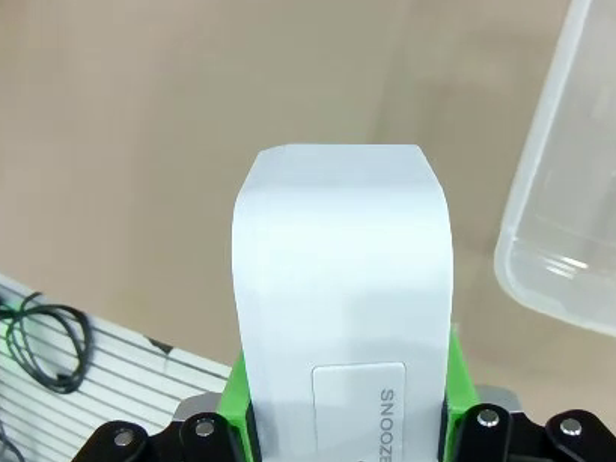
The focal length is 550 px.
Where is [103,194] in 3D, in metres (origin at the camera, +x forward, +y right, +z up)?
(0.513, -0.201, 0.034)

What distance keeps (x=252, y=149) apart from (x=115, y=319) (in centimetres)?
23.6

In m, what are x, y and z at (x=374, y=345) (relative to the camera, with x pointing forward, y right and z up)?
(0.111, 0.013, -0.024)

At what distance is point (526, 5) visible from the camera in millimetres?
406

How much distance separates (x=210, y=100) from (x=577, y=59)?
0.32 metres

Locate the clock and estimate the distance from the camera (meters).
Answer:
[342, 285], 0.106 meters

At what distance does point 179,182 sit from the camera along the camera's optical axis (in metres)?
0.50

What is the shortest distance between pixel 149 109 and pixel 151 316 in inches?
8.15

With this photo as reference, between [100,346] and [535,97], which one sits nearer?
[535,97]

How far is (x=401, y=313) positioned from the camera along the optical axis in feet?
0.35

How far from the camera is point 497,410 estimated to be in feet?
0.35

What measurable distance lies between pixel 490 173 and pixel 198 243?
27.2cm

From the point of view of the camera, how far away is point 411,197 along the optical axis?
0.350 ft

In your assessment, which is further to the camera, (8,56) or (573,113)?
(8,56)

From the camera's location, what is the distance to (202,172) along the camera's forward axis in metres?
0.49

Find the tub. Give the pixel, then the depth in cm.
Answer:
(545, 285), 40.6 cm

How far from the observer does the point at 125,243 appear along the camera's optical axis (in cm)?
52.3

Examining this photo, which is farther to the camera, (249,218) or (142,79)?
(142,79)

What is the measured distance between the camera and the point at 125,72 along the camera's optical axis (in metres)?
0.48
